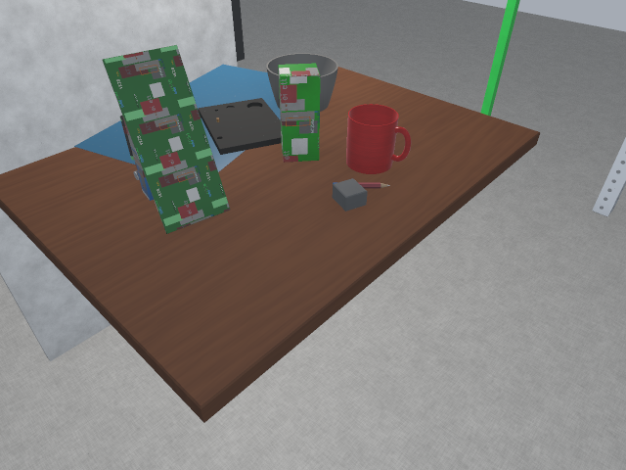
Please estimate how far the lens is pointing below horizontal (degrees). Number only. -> 39
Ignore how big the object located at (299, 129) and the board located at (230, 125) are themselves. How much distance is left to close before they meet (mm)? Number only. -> 15
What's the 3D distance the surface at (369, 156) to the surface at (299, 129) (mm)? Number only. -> 125
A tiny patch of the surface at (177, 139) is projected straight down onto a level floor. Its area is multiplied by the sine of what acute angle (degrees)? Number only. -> 27
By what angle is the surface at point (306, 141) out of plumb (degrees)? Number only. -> 0
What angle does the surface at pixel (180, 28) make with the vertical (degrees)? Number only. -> 0
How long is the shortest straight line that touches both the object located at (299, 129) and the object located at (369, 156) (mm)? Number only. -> 47
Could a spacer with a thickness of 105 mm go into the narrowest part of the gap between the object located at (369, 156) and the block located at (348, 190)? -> no
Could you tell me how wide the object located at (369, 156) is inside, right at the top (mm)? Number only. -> 80
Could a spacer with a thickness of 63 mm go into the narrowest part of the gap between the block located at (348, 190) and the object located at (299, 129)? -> yes
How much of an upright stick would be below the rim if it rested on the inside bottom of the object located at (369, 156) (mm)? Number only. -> 87
